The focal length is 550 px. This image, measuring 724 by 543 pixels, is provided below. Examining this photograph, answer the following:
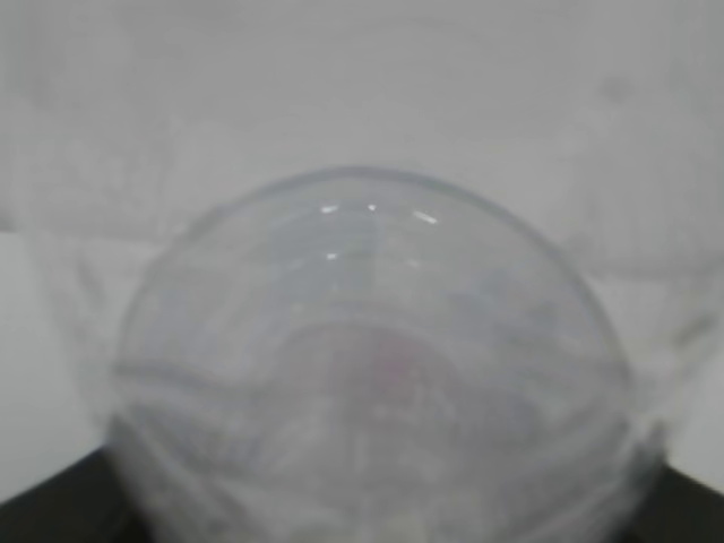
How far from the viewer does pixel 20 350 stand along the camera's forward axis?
0.254 metres

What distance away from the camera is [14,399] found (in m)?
0.231

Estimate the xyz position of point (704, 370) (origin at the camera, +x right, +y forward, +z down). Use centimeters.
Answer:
(15.7, 25.9, 5.5)

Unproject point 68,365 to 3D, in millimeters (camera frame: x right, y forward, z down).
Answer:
(-131, 248, 51)

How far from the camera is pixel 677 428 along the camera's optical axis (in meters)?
0.232

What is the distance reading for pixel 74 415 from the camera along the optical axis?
0.745 feet

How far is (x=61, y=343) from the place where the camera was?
259 mm

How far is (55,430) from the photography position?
22.1 centimetres

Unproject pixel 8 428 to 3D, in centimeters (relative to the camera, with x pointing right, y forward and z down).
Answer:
(-14.0, 22.0, 7.0)

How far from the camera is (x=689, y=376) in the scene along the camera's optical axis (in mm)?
256

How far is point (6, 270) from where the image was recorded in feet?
0.981

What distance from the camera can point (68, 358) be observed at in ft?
0.826
